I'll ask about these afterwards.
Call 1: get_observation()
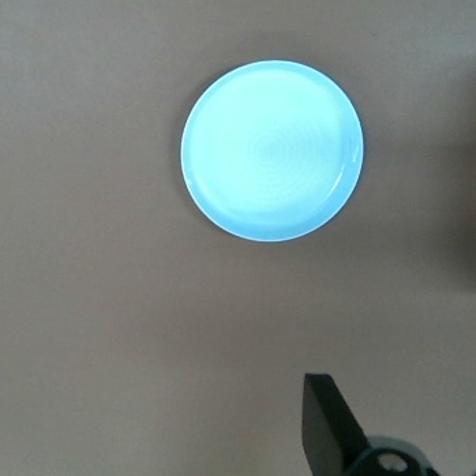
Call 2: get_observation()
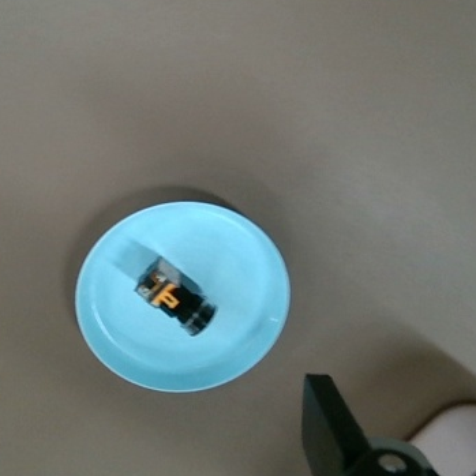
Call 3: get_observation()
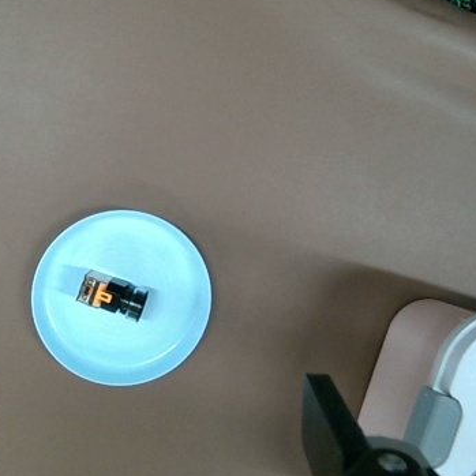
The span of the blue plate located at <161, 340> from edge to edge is 0.188 metres.
